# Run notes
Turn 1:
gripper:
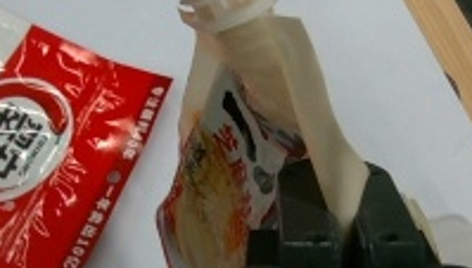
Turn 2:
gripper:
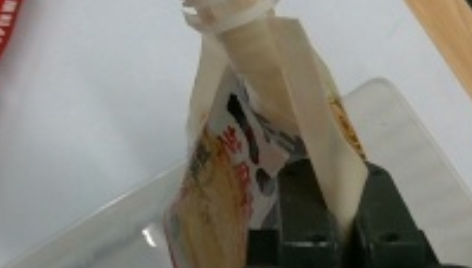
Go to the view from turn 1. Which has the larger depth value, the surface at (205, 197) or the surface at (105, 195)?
the surface at (105, 195)

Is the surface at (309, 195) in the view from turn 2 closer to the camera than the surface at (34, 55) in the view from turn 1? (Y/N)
Y

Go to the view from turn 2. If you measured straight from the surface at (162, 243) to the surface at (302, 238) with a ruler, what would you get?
~232 millimeters

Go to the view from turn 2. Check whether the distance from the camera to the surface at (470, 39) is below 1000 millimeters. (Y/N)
Y

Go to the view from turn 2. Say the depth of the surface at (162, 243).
~298 millimeters

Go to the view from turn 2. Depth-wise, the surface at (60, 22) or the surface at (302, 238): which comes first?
the surface at (302, 238)

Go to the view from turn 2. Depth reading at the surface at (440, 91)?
~399 millimeters

